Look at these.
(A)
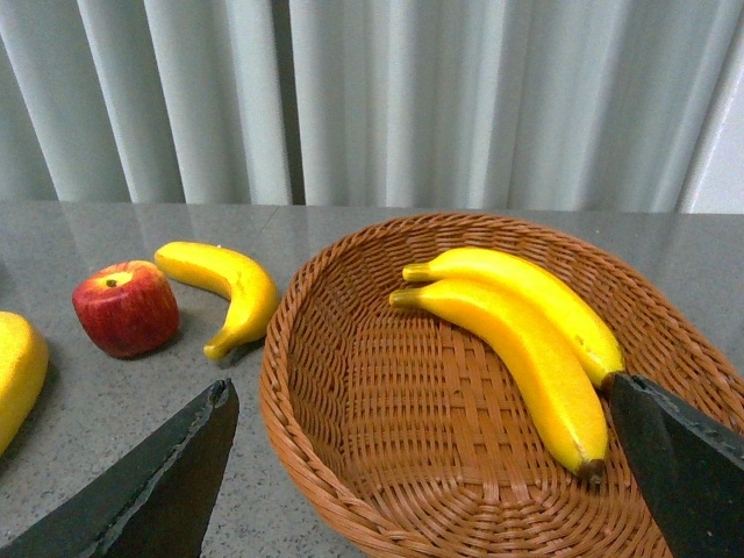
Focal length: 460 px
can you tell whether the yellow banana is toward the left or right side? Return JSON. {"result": "right"}
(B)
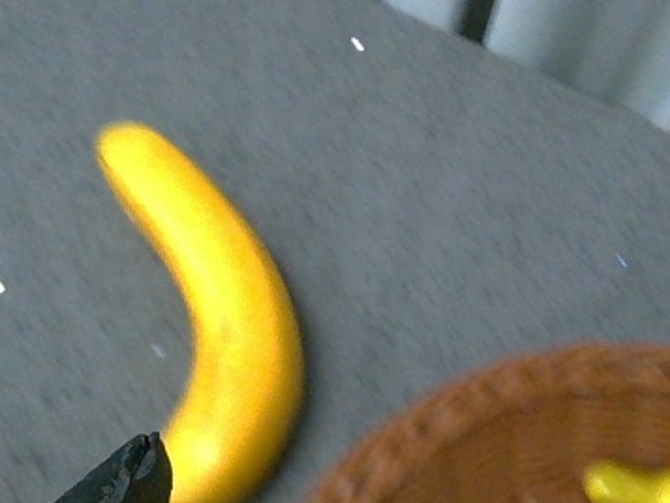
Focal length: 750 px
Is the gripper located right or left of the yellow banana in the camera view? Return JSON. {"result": "right"}
